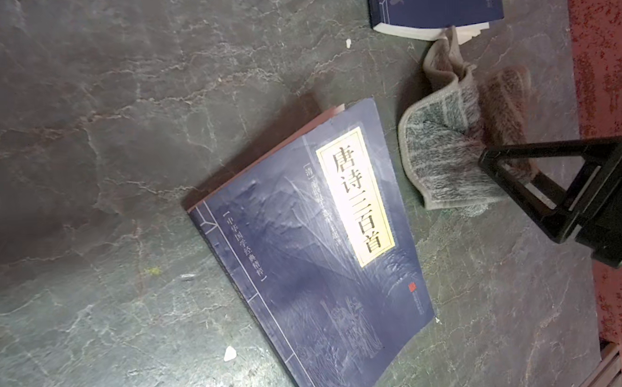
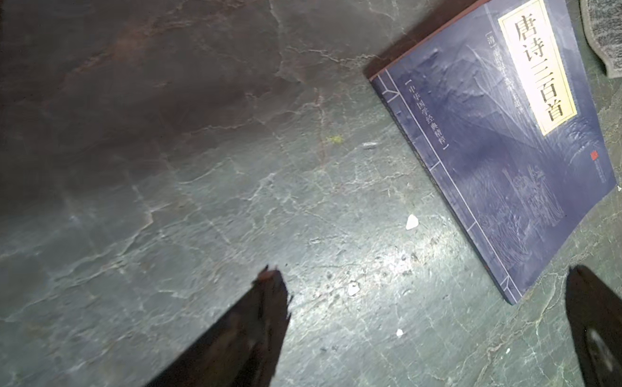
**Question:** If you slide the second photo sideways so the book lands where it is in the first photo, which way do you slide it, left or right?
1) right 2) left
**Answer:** 2

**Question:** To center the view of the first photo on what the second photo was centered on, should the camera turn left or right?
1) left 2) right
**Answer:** 1

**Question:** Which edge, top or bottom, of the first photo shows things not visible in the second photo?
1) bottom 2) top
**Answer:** 2

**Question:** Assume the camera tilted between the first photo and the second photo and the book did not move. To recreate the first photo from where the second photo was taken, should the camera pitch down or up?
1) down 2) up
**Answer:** 2

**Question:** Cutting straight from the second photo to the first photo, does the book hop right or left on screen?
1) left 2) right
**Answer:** 1

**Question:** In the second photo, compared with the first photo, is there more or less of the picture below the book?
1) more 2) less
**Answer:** 1

